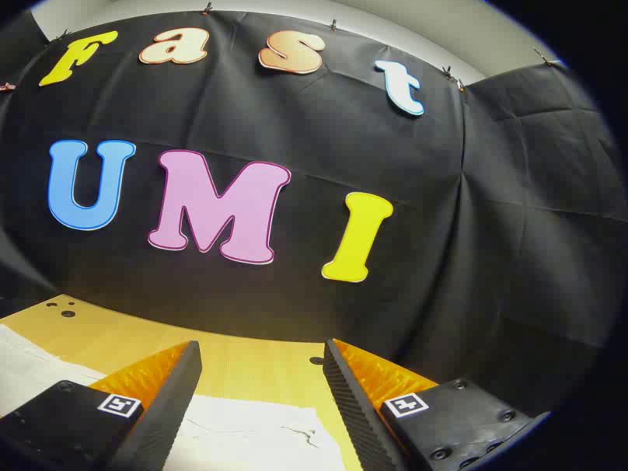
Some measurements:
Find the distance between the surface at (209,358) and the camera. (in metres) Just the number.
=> 0.582
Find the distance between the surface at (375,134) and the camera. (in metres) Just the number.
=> 0.755
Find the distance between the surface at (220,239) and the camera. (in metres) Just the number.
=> 0.630
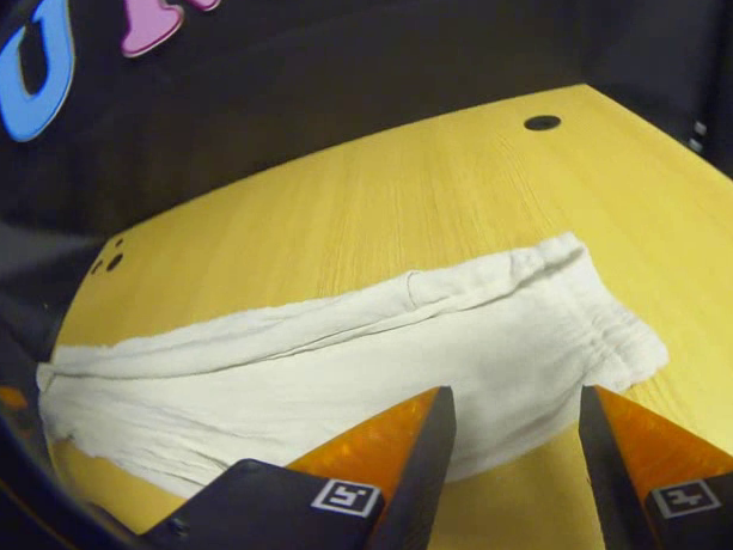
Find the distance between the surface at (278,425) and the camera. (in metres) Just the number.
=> 0.261
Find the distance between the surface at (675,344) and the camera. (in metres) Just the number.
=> 0.184
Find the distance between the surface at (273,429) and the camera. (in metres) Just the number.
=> 0.260
